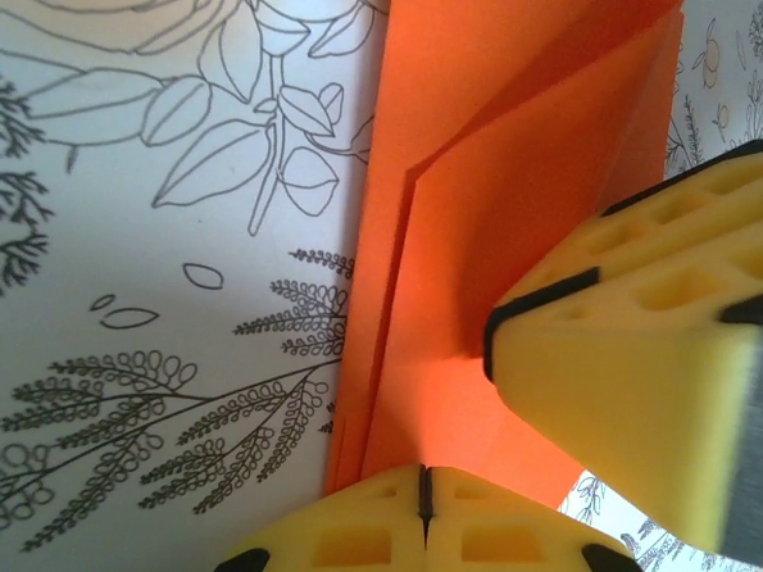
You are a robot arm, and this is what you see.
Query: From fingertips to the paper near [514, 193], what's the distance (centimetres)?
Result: 5.9 centimetres
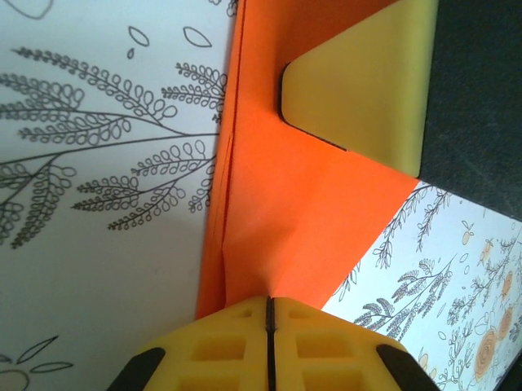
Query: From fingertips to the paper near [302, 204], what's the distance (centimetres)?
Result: 3.4 centimetres
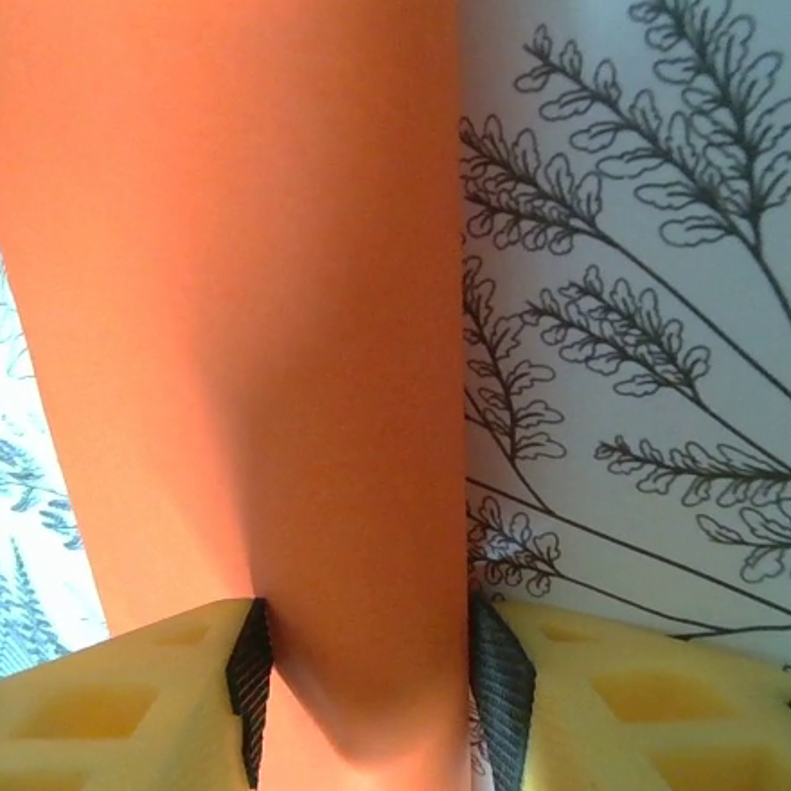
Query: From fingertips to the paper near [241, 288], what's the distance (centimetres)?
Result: 4.8 centimetres
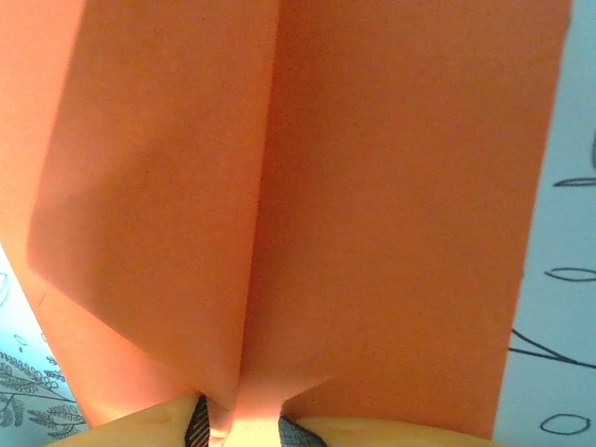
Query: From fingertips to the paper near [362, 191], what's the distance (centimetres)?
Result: 5.8 centimetres
